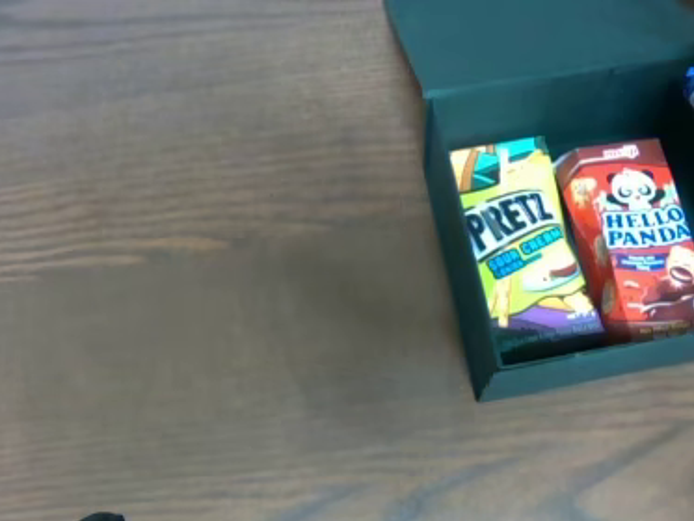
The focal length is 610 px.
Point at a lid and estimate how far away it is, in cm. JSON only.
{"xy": [477, 43], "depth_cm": 40.7}
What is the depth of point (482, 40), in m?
0.411
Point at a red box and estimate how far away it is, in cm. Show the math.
Pixel: (642, 267)
Edges: (579, 256), (686, 224)
Size in the image = sqrt((686 - 579)**2 + (256 - 224)**2) = 112 px
Real size ~ 6.8 cm
Distance from the camera = focal length * real size / size in the image = 610 * 6.8 / 112 = 37.0 cm
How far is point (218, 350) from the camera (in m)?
0.408
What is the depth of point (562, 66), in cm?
37.9
